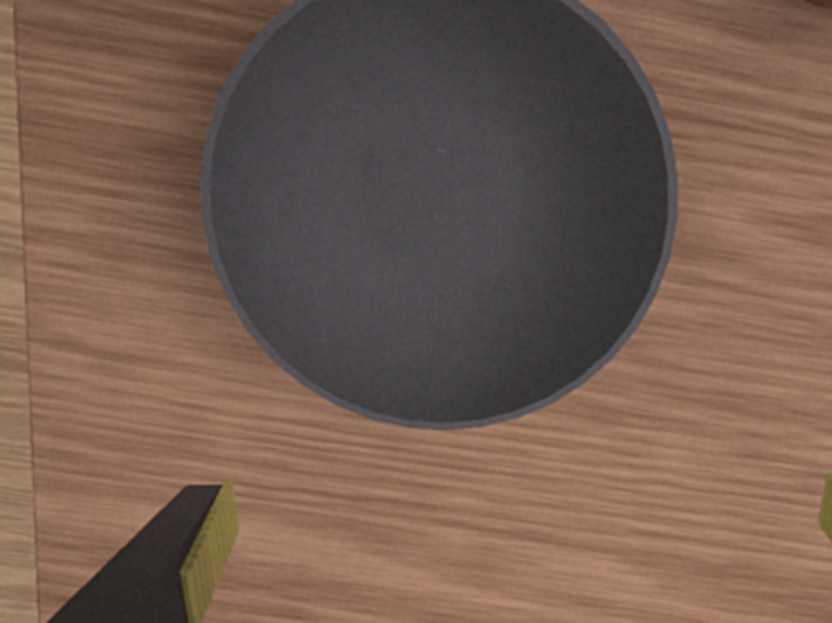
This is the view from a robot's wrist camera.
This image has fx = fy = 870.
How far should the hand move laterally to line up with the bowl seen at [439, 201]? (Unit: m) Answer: Left by 0.017 m
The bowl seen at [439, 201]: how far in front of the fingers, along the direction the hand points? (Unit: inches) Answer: 8.5 in
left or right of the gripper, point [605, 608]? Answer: Right
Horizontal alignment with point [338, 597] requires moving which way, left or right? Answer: Left
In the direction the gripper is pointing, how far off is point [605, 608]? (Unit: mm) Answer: 223 mm
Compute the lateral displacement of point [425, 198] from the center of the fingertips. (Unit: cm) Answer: Left by 2.2 cm
